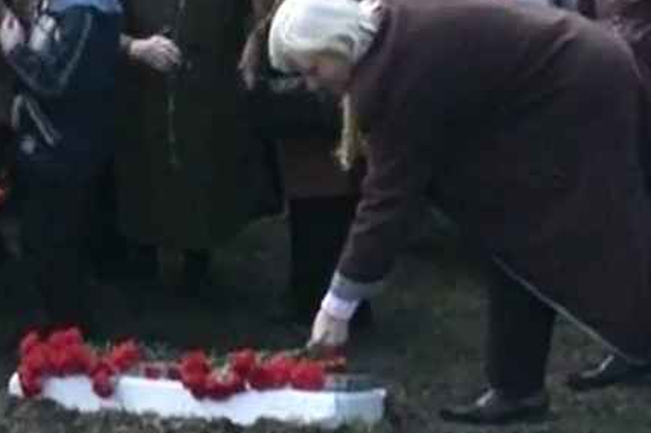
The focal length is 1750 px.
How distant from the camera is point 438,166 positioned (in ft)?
17.0

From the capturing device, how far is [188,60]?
6.43m

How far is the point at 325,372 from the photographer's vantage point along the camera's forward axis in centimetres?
497

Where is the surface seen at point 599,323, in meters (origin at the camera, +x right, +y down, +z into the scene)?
(0.82, 0.32, 5.29)

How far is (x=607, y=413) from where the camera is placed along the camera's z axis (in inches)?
224

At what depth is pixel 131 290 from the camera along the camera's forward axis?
23.2 feet

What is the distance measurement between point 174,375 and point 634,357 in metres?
1.46

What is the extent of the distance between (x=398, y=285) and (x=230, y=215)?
1013mm

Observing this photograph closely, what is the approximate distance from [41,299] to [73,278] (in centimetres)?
20

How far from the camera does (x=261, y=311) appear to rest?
22.4ft

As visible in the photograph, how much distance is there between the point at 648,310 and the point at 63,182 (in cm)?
203

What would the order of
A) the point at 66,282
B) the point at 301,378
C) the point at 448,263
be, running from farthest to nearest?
the point at 448,263 > the point at 66,282 > the point at 301,378

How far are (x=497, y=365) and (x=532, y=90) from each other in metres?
0.95

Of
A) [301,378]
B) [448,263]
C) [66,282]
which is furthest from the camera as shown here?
[448,263]

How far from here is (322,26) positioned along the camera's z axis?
4.84 m

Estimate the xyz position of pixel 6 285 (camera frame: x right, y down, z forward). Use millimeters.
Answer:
(-1310, 286, 7158)

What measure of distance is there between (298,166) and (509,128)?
4.50 feet

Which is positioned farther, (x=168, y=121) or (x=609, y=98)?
(x=168, y=121)

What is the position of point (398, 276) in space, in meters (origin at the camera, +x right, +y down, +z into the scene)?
(0.31, 0.26, 7.49)

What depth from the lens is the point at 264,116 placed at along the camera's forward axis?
636 cm

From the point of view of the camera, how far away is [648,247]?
17.5ft

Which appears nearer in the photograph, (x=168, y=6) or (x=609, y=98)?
(x=609, y=98)
